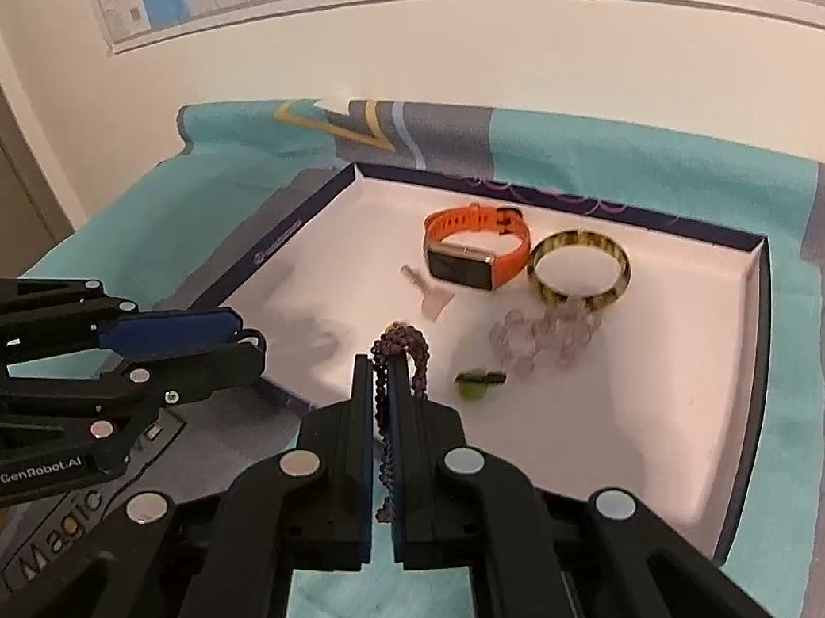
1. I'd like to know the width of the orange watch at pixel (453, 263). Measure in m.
0.062
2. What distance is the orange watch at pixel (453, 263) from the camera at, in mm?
277
